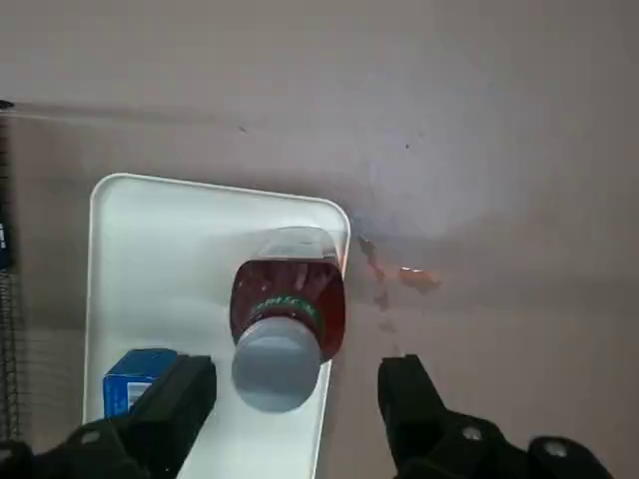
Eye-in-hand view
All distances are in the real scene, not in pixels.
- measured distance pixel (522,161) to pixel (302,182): 23 centimetres
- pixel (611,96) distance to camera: 39 centimetres
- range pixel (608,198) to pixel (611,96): 10 centimetres
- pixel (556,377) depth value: 44 centimetres
